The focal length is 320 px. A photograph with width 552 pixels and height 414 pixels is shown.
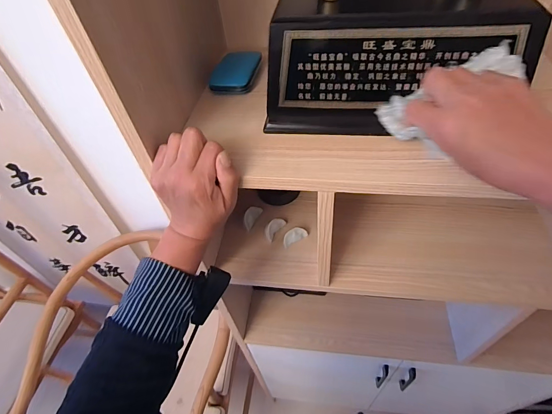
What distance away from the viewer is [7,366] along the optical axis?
99.8 centimetres

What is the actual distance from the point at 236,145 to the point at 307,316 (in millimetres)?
557

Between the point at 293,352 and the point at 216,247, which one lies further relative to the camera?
the point at 293,352

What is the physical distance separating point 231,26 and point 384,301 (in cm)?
66.0

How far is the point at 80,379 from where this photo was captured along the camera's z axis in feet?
1.067

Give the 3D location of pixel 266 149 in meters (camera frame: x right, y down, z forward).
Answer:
(-0.010, -0.068, 0.379)

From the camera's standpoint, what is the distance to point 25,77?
0.710 metres

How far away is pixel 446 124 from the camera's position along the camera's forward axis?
27.2 cm

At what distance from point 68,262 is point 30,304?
27.8 centimetres

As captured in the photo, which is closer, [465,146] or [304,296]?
[465,146]

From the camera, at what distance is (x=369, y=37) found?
1.016 ft

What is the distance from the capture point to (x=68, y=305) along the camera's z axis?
3.831 ft

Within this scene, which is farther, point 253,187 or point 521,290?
point 521,290

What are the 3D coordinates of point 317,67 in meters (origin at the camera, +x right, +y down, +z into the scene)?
(0.044, -0.146, 0.336)

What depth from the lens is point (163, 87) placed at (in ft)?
1.215

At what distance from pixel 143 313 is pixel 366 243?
0.375 meters

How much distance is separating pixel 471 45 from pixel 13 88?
2.838ft

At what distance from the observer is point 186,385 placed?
0.979m

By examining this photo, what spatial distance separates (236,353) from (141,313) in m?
0.800

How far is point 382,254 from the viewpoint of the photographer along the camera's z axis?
54.3 centimetres

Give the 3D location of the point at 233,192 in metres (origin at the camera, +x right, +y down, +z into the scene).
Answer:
(-0.046, -0.016, 0.350)

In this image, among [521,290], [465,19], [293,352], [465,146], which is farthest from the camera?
[293,352]

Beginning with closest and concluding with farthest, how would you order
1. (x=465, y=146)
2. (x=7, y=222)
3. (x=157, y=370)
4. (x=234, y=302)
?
1. (x=465, y=146)
2. (x=157, y=370)
3. (x=234, y=302)
4. (x=7, y=222)
